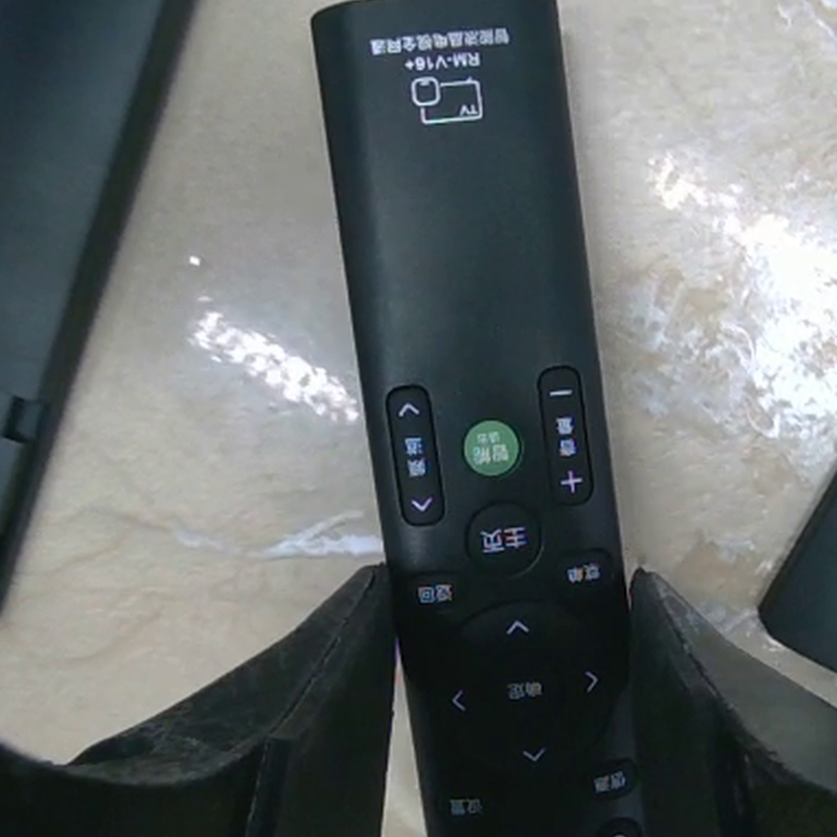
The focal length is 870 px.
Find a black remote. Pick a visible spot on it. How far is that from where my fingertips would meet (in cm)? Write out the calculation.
Where the fingertips would meet: at (515, 590), depth ~ 14.9 cm
Black remote: at (445, 101), depth ~ 13.1 cm
Forward = object depth - fingertip depth = 13.1 - 14.9 = -1.8 cm
Right of the fingertips ~ -1.0 cm
Down from the fingertips ~ -7.7 cm
Distance = sqrt(forward**2 + right**2 + down**2) = sqrt((-1.8)**2 + (-1.0)**2 + (-7.7)**2) = 8.0 cm
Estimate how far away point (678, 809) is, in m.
0.105
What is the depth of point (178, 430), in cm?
17.1
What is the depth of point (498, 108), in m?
0.132
